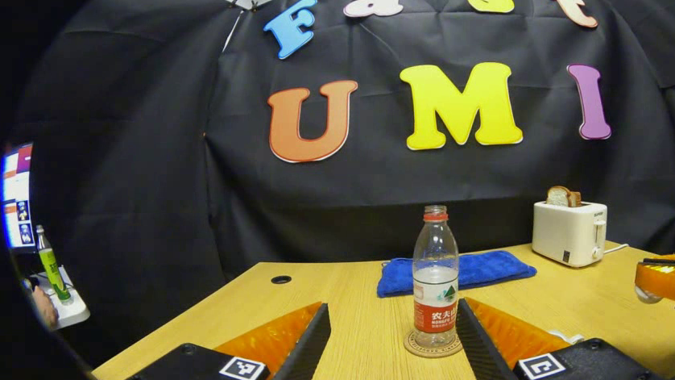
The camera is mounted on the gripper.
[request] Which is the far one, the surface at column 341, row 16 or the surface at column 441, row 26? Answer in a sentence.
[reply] Between the surface at column 341, row 16 and the surface at column 441, row 26, the greater distance from the camera belongs to the surface at column 341, row 16.
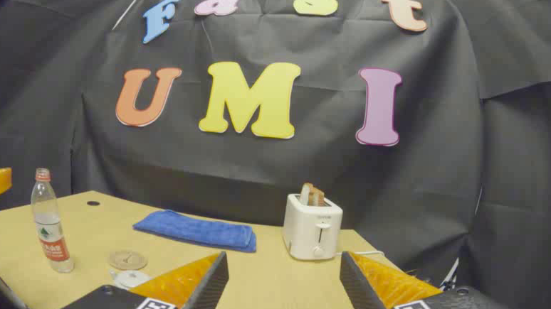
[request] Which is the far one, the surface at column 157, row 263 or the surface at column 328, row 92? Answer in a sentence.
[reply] Between the surface at column 157, row 263 and the surface at column 328, row 92, the greater distance from the camera belongs to the surface at column 328, row 92.
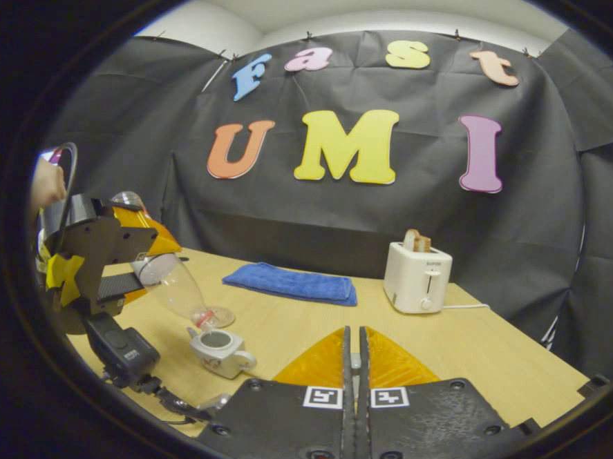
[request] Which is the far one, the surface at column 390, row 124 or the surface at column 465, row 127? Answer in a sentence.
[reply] Between the surface at column 390, row 124 and the surface at column 465, row 127, the greater distance from the camera belongs to the surface at column 390, row 124.
